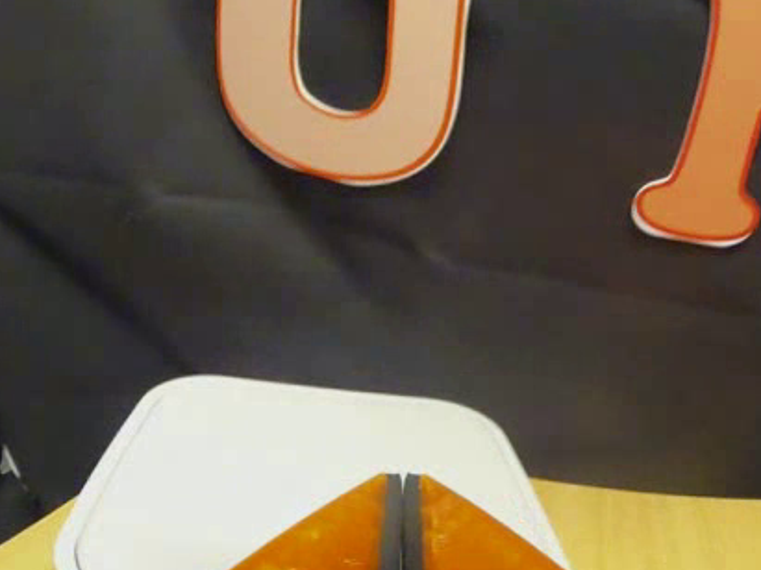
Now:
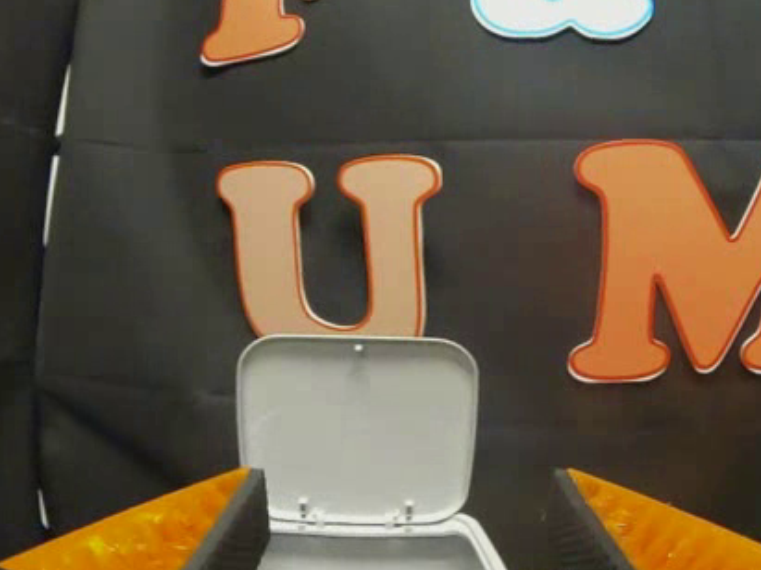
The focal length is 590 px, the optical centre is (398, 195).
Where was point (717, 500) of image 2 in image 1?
[755, 412]
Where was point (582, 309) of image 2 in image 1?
[664, 136]
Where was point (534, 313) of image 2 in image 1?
[596, 131]
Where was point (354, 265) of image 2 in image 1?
[371, 30]
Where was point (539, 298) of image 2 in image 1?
[608, 113]
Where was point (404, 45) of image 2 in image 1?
out of view
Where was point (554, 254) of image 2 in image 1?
[639, 59]
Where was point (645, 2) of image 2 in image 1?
out of view
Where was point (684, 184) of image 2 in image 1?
out of view
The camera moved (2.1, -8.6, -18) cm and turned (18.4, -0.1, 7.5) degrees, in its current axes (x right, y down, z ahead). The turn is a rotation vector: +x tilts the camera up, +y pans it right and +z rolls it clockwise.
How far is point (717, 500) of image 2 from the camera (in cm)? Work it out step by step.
In image 1: (755, 412)
Lens distortion: too large to triangulate
Estimated depth ≈ 61.5 cm
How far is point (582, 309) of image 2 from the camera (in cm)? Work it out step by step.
In image 1: (664, 136)
Lens distortion: too large to triangulate
Estimated depth ≈ 68.0 cm
